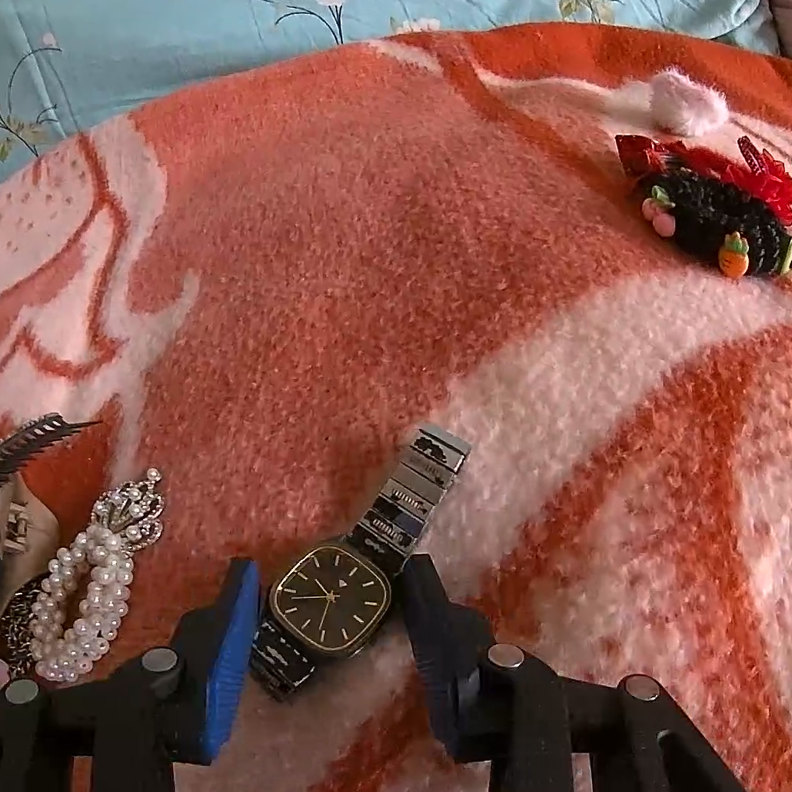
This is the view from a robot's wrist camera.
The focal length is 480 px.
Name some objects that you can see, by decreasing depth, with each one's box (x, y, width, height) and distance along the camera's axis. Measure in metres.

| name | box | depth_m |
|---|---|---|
| white pearl bracelet | [28, 469, 135, 214] | 0.162 |
| black metal wristwatch | [250, 424, 221, 276] | 0.113 |

